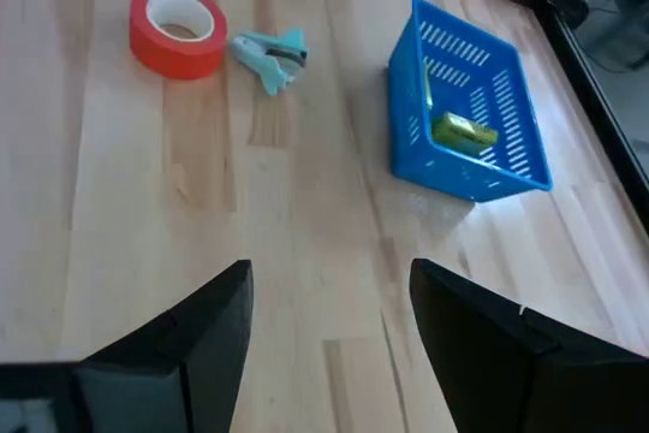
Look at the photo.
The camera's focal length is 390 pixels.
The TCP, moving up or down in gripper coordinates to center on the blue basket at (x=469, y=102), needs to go 2.6cm up.
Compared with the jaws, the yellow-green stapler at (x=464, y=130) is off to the right.
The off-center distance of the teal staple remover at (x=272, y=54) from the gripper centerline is 3.5cm left.
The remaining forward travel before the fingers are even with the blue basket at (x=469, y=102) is 29.1cm.
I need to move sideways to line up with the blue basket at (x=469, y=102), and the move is 14.5cm right.
